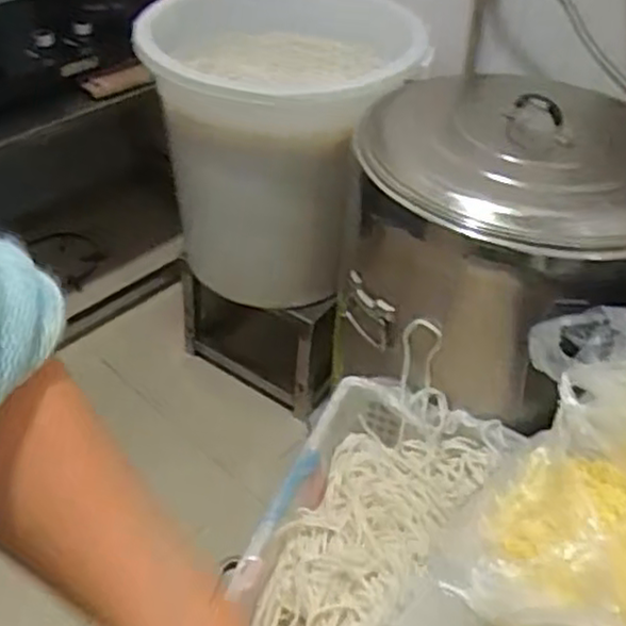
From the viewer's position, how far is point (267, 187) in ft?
4.279

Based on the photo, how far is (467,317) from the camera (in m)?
0.999

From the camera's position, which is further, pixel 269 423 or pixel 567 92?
pixel 269 423

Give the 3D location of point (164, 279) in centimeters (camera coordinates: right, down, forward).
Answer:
(-38.8, -9.0, 193.0)

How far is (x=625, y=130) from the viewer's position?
3.481 ft

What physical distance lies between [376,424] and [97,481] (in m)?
0.782

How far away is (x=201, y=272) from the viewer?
1.541 m

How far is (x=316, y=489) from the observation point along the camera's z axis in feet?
3.463

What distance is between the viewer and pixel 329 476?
1.061m

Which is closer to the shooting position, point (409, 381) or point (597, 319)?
point (597, 319)

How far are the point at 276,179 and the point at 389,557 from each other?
0.650 metres

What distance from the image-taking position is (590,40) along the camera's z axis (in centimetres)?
119.2

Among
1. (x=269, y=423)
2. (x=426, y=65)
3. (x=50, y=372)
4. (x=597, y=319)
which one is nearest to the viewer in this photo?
(x=50, y=372)

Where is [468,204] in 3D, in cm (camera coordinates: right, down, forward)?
(18.8, -13.2, 90.1)

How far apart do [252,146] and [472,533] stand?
84.3 cm

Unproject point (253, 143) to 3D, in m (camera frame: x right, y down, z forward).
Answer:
(-0.099, -0.286, 1.221)

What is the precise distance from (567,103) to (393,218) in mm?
349

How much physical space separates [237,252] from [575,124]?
0.680 m

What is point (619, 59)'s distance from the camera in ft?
3.865

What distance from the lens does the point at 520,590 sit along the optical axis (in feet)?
1.606

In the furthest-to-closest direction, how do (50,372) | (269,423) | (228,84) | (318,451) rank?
(269,423)
(228,84)
(318,451)
(50,372)

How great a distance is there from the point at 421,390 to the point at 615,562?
1.945ft
